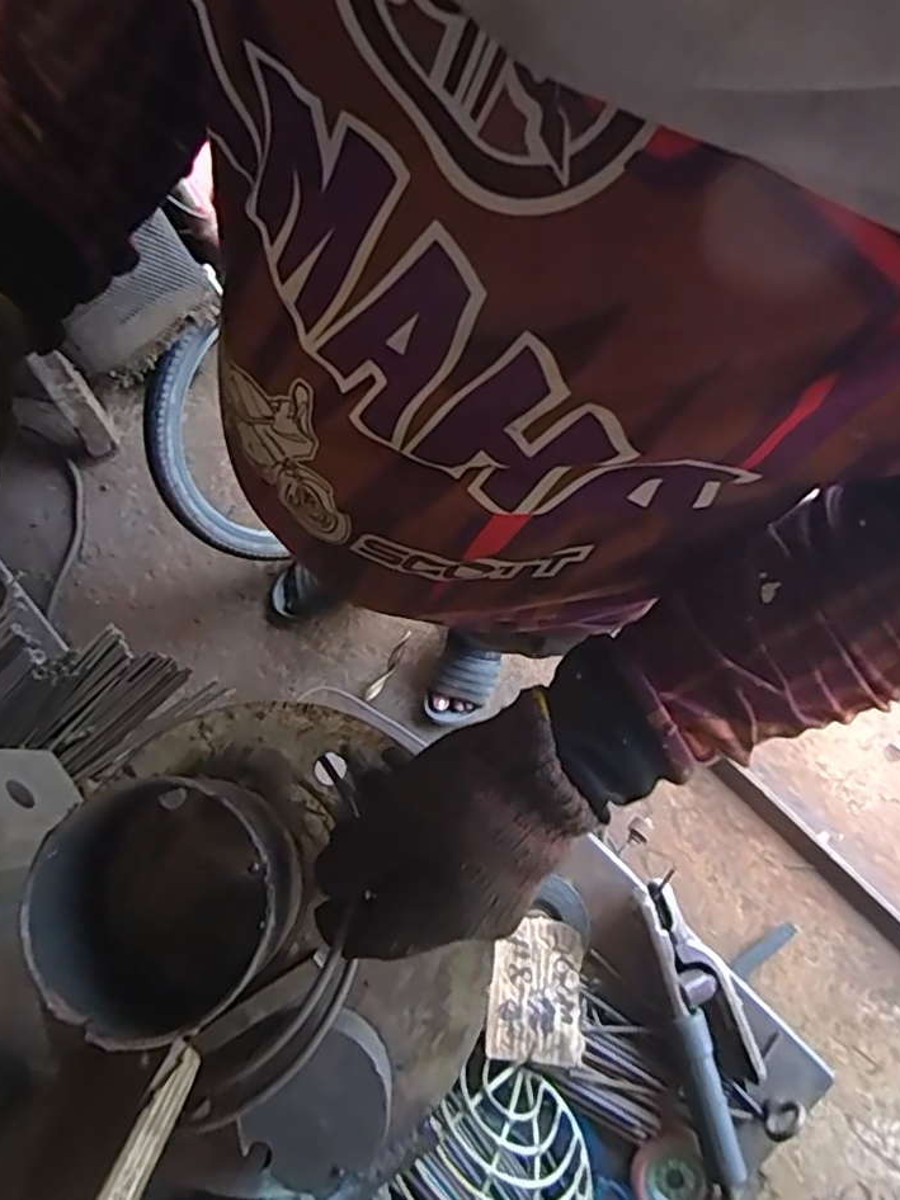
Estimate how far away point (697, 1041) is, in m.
0.64
